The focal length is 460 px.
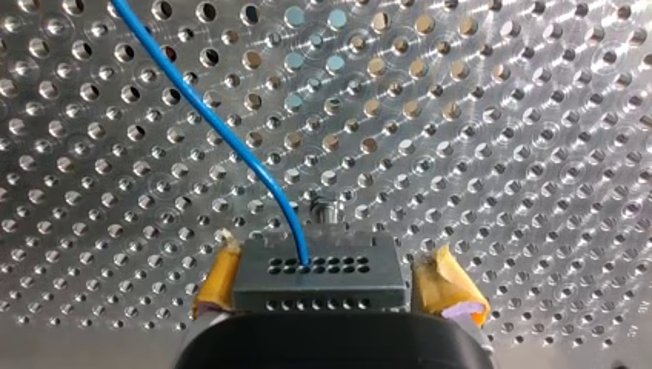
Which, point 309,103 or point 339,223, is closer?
point 309,103

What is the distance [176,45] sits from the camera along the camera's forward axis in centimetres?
22.0

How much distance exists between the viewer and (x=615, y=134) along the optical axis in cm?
24.1

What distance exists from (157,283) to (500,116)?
221mm

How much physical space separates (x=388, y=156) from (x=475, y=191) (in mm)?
54

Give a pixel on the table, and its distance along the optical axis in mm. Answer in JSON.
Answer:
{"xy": [498, 116], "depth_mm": 237}

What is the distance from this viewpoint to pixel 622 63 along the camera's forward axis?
224mm

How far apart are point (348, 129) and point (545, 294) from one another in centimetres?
16.5

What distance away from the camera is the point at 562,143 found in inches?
9.59

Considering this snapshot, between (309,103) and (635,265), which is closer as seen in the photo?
(309,103)

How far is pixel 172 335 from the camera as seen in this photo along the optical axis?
0.306 m

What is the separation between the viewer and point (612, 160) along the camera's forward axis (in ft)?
0.814

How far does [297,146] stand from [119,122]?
0.091 m

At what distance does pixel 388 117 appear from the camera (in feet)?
0.777

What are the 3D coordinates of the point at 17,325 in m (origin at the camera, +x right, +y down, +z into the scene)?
(-0.201, 0.083, 0.301)

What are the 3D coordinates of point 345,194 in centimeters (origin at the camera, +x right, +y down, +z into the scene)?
(1.0, -0.2, 25.9)

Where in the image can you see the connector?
(319,271)

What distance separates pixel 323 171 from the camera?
9.88 inches

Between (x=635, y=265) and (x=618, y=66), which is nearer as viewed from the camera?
(x=618, y=66)
